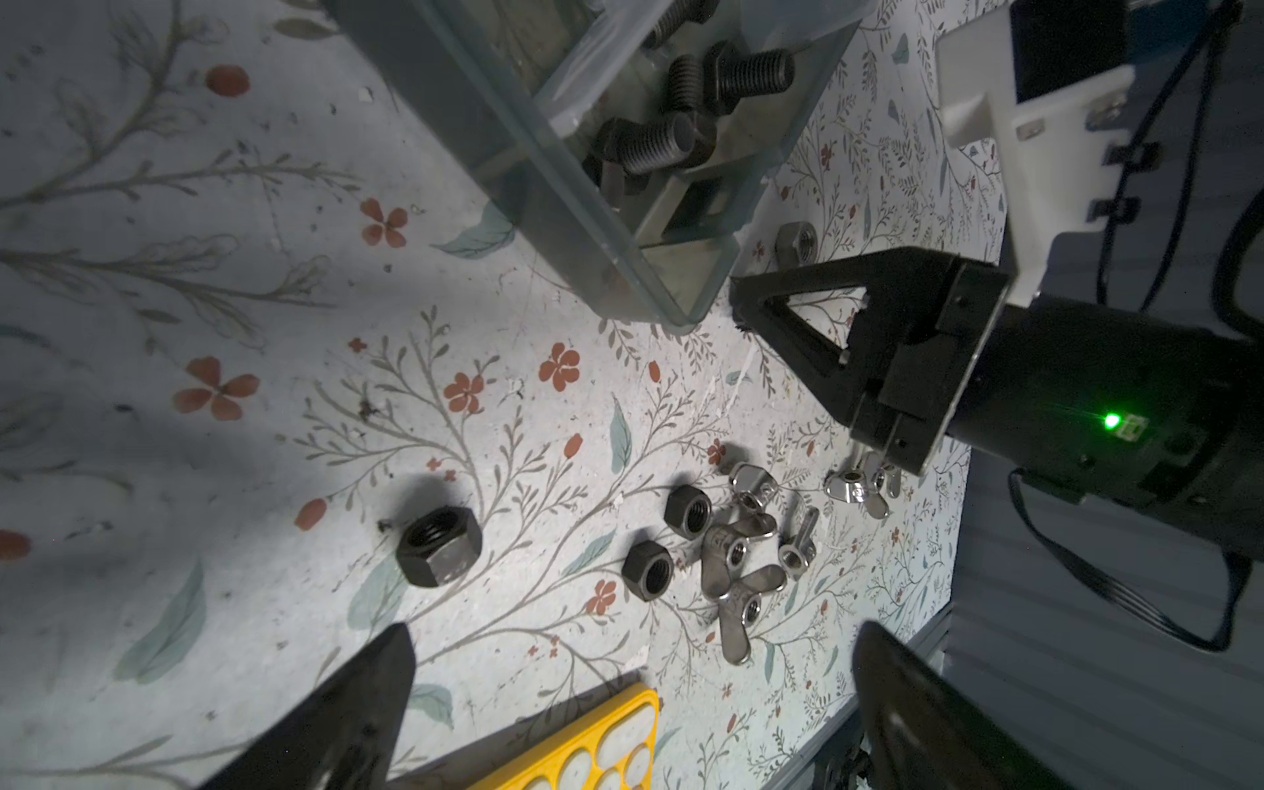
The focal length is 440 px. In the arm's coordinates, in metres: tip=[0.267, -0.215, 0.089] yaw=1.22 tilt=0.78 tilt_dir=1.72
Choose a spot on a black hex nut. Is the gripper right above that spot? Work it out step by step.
Black hex nut: pixel (441, 544)
Where the gripper would land: (480, 533)
Error right in the image ≈ -0.019 m
Error up in the image ≈ 0.009 m, after correcting for the viewing angle (in raw pixels, the point is below the landing spot)
Image right, in the arm's axes = (cos(yaw), sin(yaw)) = (cos(1.22), sin(1.22)) = (0.344, 0.939)
Image up, in the arm's axes = (-sin(yaw), cos(yaw)) = (-0.939, 0.344)
Move = error right × image right + error up × image up = -0.019 × (0.344, 0.939) + 0.009 × (-0.939, 0.344) = (-0.015, -0.015) m
Goal = tip + move = (0.267, -0.215) + (-0.015, -0.015) = (0.252, -0.230) m
Length of the move = √((-0.015)² + (-0.015)²) = 0.021 m
Lined up (within 0.02 m)? 0.021 ≥ 0.02, so no
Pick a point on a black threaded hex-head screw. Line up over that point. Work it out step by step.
Black threaded hex-head screw: pixel (656, 146)
Where the gripper would land: (480, 533)
Error right in the image ≈ 0.048 m
Error up in the image ≈ 0.119 m
Image right, in the arm's axes = (cos(yaw), sin(yaw)) = (cos(1.22), sin(1.22)) = (0.344, 0.939)
Image up, in the arm's axes = (-sin(yaw), cos(yaw)) = (-0.939, 0.344)
Move = error right × image right + error up × image up = 0.048 × (0.344, 0.939) + 0.119 × (-0.939, 0.344) = (-0.095, 0.086) m
Goal = tip + move = (0.267, -0.215) + (-0.095, 0.086) = (0.172, -0.129) m
Length of the move = √((-0.095)² + 0.086²) = 0.128 m
Lined up to begin with (within 0.02 m)? 0.128 ≥ 0.02, so no
